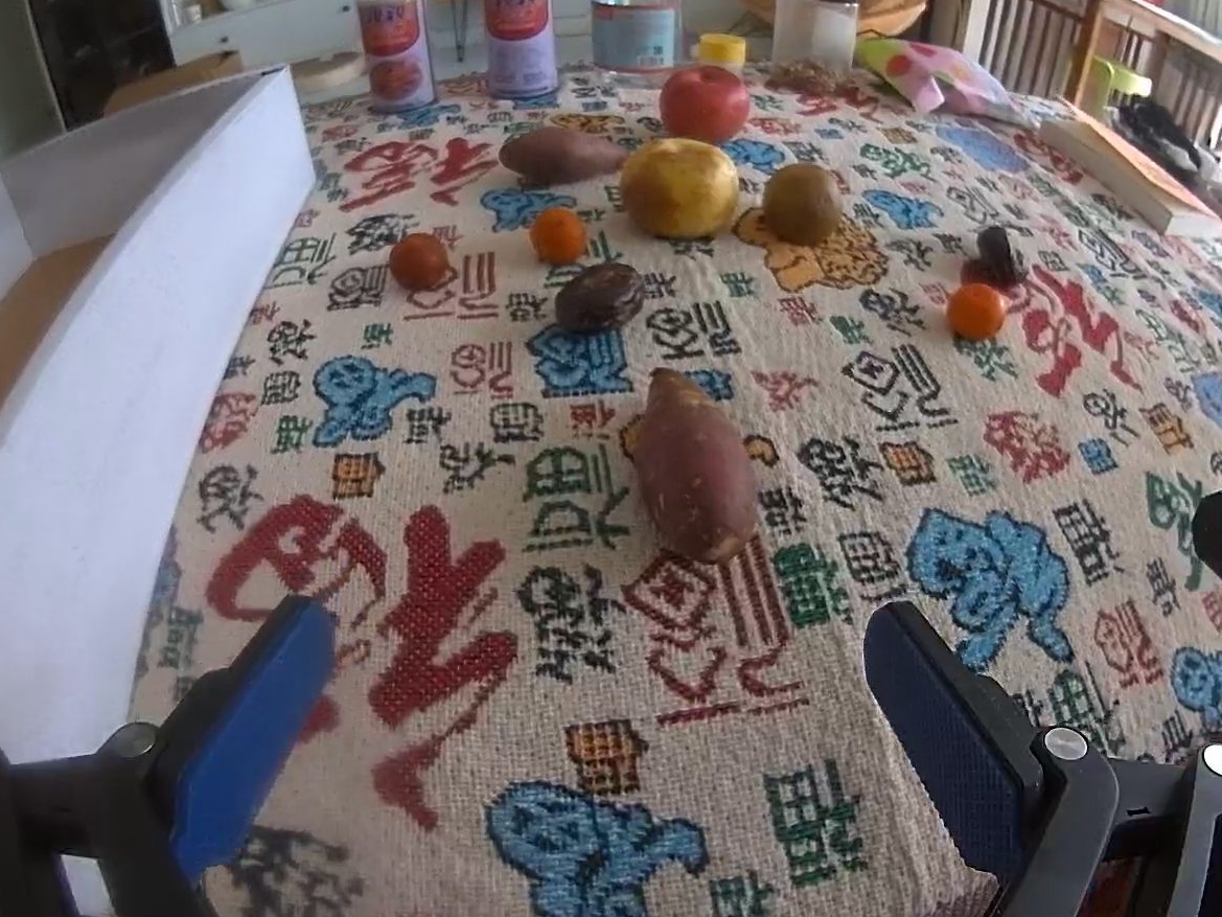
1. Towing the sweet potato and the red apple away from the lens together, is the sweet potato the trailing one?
Yes.
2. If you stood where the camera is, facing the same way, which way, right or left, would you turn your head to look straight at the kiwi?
Right.
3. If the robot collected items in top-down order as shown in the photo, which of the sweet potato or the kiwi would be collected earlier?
The kiwi.
